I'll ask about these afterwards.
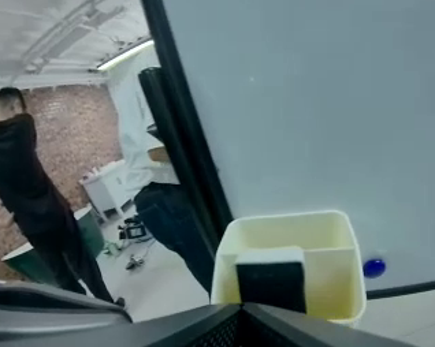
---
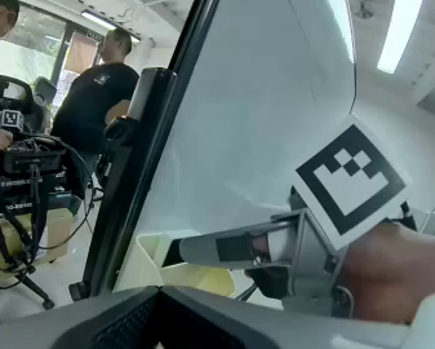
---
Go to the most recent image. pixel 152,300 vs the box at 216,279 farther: The box at 216,279.
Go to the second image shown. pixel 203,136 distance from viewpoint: 9 inches.
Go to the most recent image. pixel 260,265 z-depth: 6 inches.
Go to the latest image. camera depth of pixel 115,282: 8 inches.
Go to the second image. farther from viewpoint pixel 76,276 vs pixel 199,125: Pixel 76,276.
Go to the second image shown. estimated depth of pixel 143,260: 8 inches.
